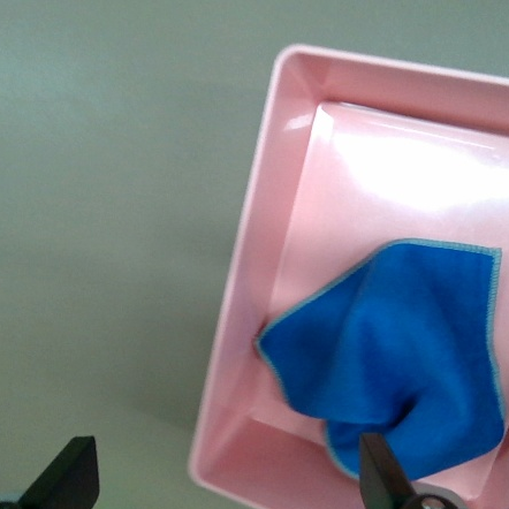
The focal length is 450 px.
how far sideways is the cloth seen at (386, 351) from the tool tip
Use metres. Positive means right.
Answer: 0.114
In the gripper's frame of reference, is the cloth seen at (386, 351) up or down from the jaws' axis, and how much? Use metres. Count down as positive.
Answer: 0.021
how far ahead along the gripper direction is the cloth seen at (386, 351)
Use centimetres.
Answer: 19.0
